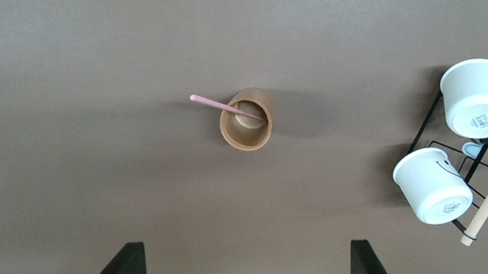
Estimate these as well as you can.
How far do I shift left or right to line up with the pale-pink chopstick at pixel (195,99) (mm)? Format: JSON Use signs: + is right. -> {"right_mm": -90}
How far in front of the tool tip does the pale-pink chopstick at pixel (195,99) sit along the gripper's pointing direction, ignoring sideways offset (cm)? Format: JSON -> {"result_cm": 31}
